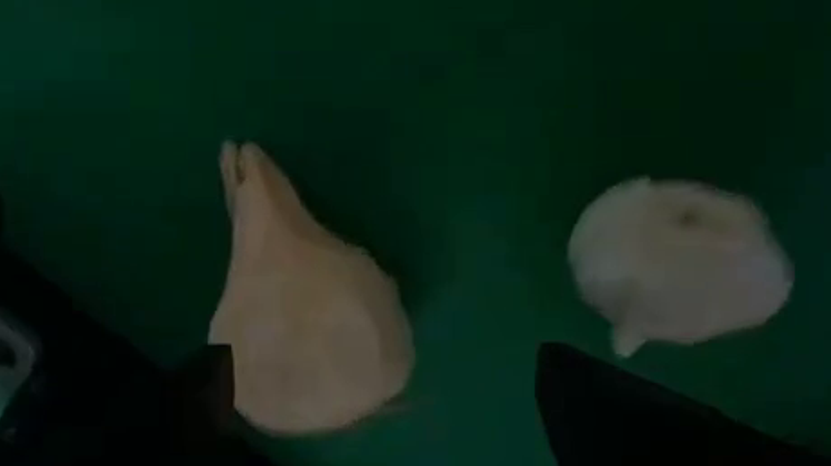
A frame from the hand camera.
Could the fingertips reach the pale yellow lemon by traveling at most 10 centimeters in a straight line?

yes

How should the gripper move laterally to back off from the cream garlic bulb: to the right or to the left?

right

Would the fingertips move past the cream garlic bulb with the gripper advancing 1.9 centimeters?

no

